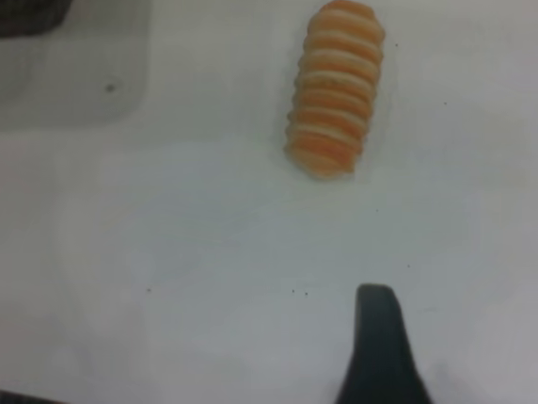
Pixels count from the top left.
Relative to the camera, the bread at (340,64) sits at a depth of 0.433 meters.
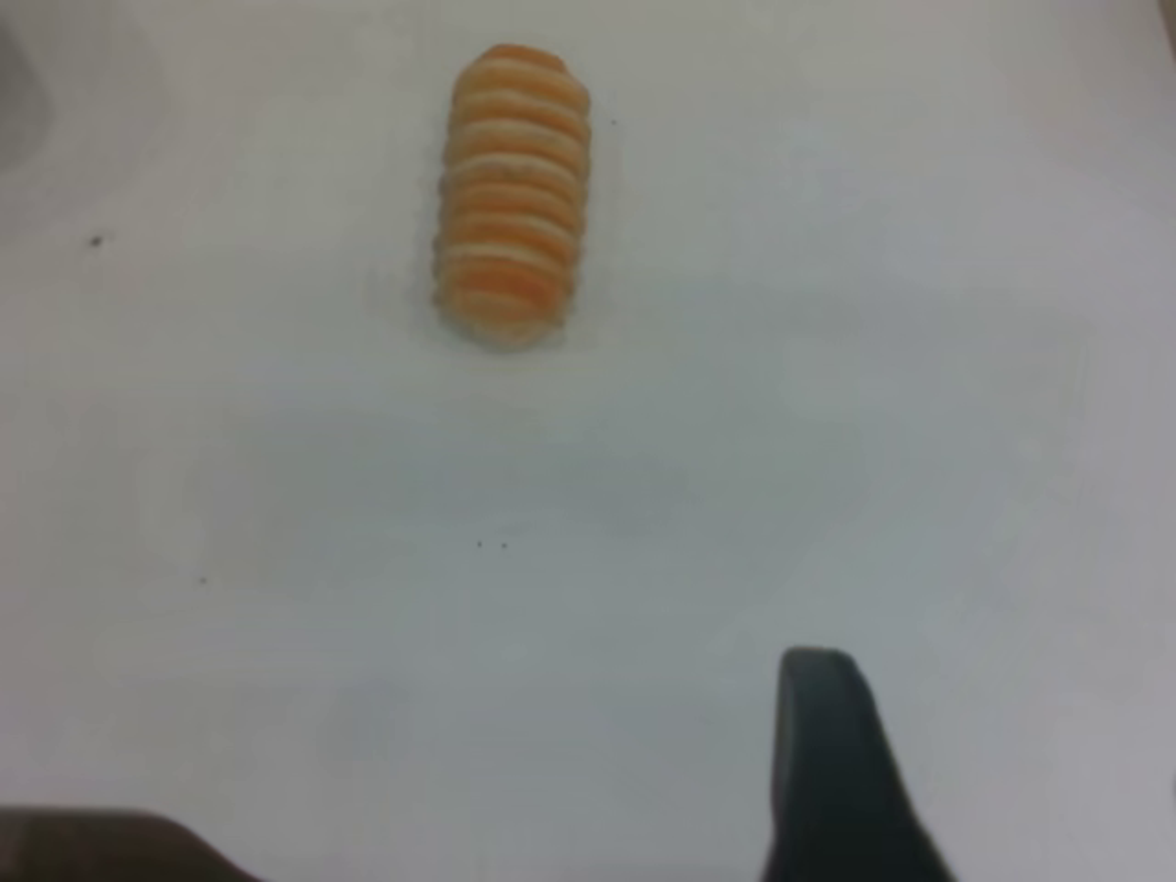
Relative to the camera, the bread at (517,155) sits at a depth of 0.476 meters.
